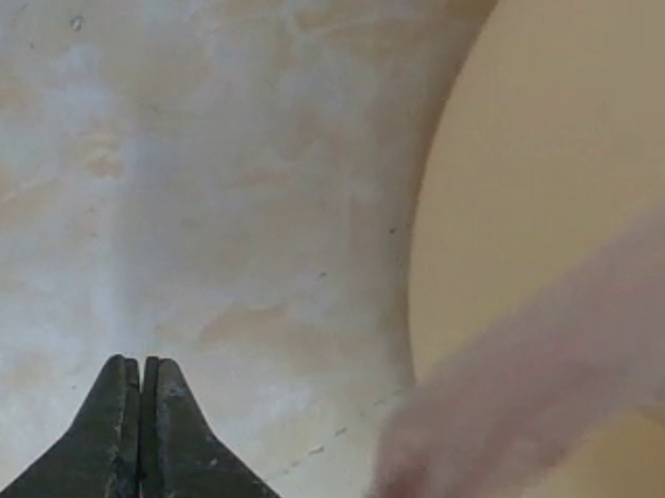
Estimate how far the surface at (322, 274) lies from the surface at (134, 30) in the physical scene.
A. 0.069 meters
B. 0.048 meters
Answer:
A.
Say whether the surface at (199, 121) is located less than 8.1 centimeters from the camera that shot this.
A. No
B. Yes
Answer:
A.
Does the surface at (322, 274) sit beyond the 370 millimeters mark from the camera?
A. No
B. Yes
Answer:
A.
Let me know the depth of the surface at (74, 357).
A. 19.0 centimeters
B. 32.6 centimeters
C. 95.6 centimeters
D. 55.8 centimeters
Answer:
A.
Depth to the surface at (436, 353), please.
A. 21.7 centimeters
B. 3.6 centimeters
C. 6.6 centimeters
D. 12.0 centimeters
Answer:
A.
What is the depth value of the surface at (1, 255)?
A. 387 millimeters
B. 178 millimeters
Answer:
B.
